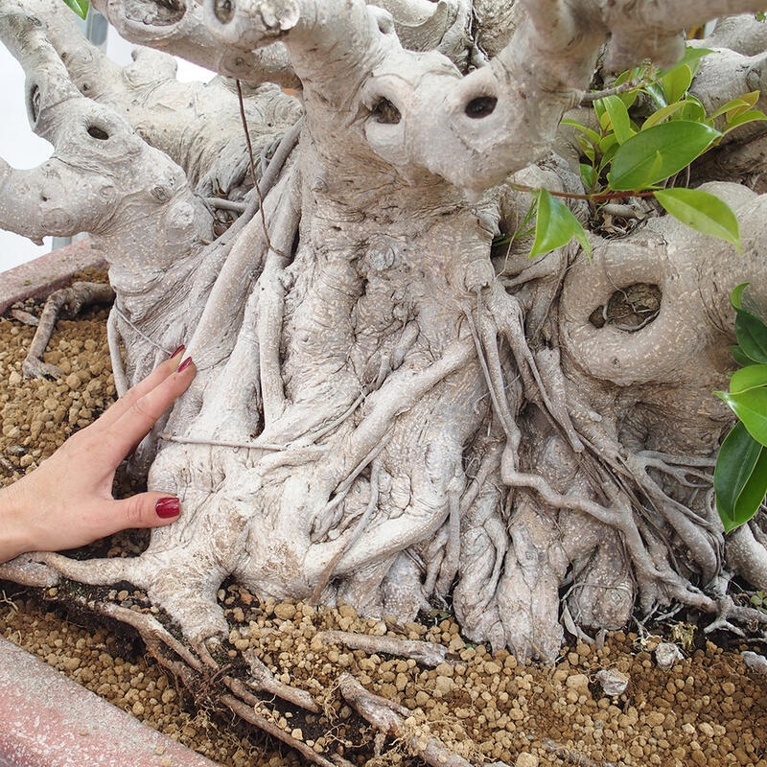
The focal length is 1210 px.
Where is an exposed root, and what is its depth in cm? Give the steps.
Location: (388, 646)
Edges: (314, 635), (448, 656)
Size in the image = sqrt((448 - 314)^2 + (656 - 635)^2) = 136 px
Actual size ≈ 9.5 cm
Distance = focal length * actual size / size in the image = 1210 * 9.5 / 136 = 84.5 cm
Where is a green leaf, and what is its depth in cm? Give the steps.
Location: (659, 153)
Edges: (608, 178), (712, 127)
Size in the image = sqrt((712 - 608)^2 + (178 - 127)^2) = 116 px
Actual size ≈ 6.9 cm
Distance = focal length * actual size / size in the image = 1210 * 6.9 / 116 = 72.0 cm
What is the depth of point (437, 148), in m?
0.72
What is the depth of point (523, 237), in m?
0.90
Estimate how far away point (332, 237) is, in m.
0.89
